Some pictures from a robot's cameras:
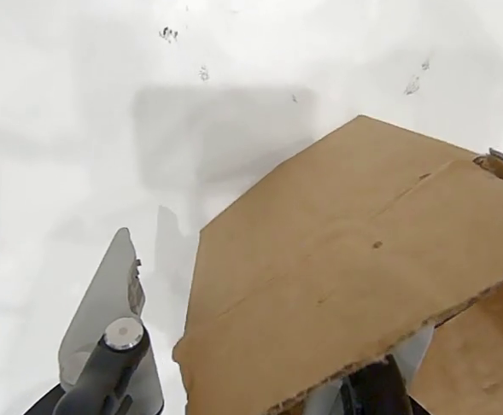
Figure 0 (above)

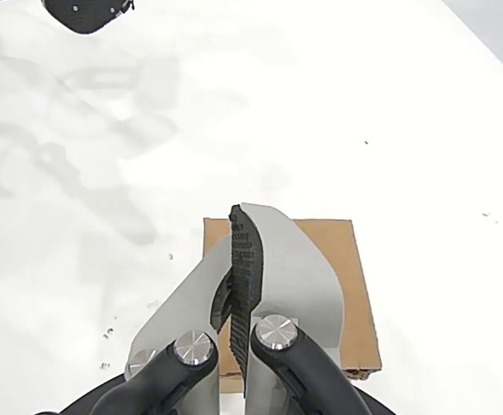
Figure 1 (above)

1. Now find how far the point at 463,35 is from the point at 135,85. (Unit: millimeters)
341 millimetres
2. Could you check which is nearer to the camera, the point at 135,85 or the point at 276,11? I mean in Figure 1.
the point at 135,85
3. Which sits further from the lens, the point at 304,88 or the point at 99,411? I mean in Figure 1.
the point at 304,88
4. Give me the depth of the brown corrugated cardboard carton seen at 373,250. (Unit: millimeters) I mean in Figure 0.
87 millimetres
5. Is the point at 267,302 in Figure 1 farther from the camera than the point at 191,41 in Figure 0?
no
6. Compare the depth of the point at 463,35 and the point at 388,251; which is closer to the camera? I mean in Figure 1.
the point at 388,251
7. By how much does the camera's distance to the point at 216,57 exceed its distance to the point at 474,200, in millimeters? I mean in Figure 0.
71 millimetres
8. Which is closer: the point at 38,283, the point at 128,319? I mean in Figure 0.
the point at 128,319
